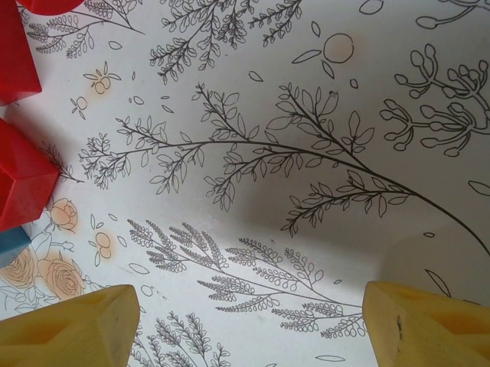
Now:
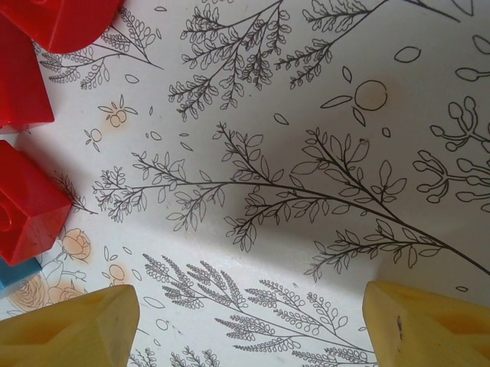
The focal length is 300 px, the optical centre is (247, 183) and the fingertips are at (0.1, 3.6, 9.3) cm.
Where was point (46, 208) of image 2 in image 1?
[32, 173]
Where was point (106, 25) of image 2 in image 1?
out of view
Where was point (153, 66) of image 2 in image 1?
[135, 31]
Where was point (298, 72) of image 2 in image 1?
[271, 29]
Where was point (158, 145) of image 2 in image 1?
[140, 109]
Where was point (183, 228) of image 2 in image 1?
[165, 191]
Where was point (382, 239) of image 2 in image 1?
[353, 190]
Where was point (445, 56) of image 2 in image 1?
[406, 6]
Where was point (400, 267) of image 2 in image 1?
[371, 217]
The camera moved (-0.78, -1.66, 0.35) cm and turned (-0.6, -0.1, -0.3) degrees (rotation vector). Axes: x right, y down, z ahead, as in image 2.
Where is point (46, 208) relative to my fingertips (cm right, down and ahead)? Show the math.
In image 1: (32, 173)
Lens distortion: small
With the camera's turn undone = (32, 173) rotated by (0.6, 0.1, 0.3) degrees = (33, 169)
Parallax in y = 169 - 208 = -39 px
Pixels from centre = 169 - 183 = -14 px
Depth = (focal length · move down - pixels from centre · move ahead) / parallax = (300 · (-1.66) - (-14) · 0.35) / (-39) = (-498 - (-4.9)) / (-39) = -493.1 / (-39) = 12.6 cm
Right of the camera ≈ -8.6 cm
Down from the camera ≈ 1.1 cm
From the fingertips = (right, down, depth) - fingertips = (-8.6, 1.1, 12.6) - (0.1, 3.6, 9.3) = (-8.7, -2.5, 3.3) cm
Between the fingers? no
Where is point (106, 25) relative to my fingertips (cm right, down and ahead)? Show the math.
In image 1: out of view, so can't triangulate
Depth ≈ 10.6 cm
Right of the camera ≈ -5.1 cm
Down from the camera ≈ -5.7 cm
From the fingertips = (right, down, depth) - fingertips = (-5.1, -5.7, 10.6) - (0.1, 3.6, 9.3) = (-5.2, -9.3, 1.3) cm
Between the fingers? no
